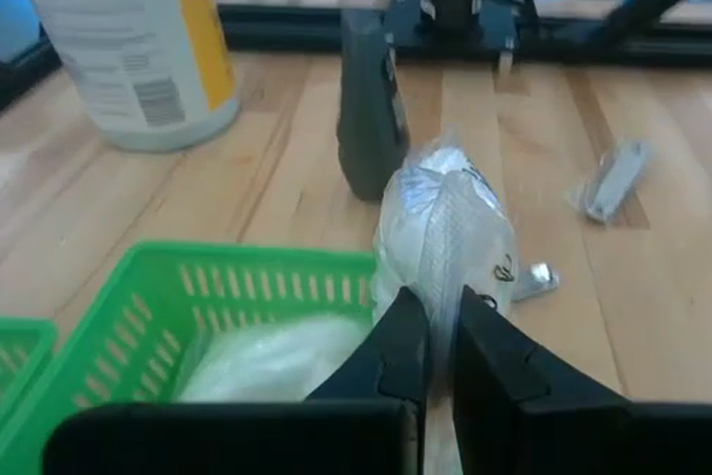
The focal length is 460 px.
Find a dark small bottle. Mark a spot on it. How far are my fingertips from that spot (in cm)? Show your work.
Where the fingertips would meet: at (440, 303), depth ≈ 11.0 cm
Dark small bottle: at (374, 142), depth ≈ 26.2 cm
Ahead = object depth - fingertip depth = 26.2 - 11.0 = 15.2 cm
Right of the fingertips ≈ -2.3 cm
Down from the fingertips ≈ -6.5 cm
Total distance = sqrt(ahead^2 + right^2 + down^2) = sqrt(15.2^2 + (-2.3)^2 + (-6.5)^2) = 16.7 cm
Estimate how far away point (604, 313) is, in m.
0.236
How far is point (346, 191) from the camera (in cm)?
30.5
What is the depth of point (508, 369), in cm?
6.6
